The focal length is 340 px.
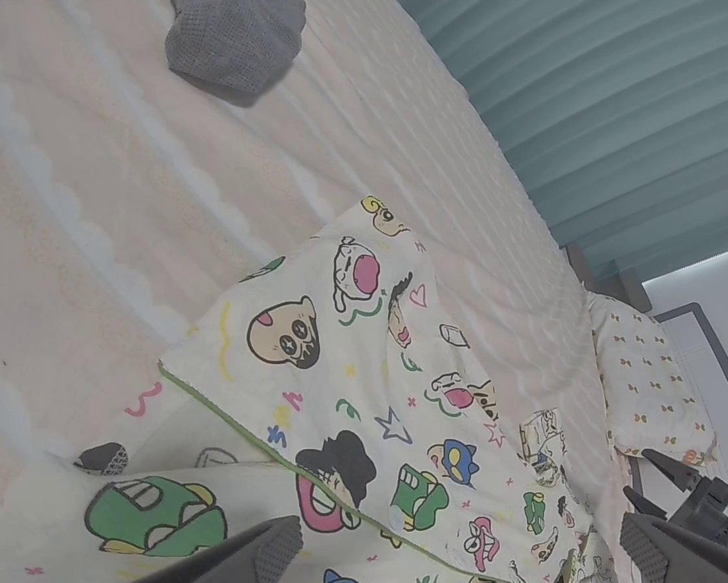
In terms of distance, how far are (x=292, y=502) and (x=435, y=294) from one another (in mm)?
225

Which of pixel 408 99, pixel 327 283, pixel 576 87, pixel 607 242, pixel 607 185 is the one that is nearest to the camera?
pixel 327 283

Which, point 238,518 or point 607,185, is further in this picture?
point 607,185

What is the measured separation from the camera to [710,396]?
2.425 ft

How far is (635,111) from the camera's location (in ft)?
3.31

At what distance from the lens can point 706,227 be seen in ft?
3.56

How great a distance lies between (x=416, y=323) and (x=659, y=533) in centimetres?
24.2

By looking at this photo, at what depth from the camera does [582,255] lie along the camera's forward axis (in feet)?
4.80

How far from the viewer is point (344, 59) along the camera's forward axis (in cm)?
44.3

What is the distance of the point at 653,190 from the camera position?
1139 millimetres

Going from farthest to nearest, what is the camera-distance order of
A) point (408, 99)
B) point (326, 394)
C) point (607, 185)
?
point (607, 185) → point (408, 99) → point (326, 394)

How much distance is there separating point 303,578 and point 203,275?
159 millimetres

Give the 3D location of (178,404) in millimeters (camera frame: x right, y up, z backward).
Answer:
(-82, -45, -139)

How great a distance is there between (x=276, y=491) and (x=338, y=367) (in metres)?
0.09

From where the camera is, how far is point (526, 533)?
0.858 ft

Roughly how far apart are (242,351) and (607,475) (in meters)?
0.77

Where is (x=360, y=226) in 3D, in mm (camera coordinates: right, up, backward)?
(-3, 51, -275)

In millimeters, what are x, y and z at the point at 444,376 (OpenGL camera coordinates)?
(68, -73, -284)

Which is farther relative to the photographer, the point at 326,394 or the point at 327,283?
the point at 327,283

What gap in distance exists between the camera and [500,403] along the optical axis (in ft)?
1.09

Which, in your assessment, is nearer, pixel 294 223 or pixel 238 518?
pixel 238 518

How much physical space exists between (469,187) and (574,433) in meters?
0.48

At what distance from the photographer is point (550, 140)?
1.23m
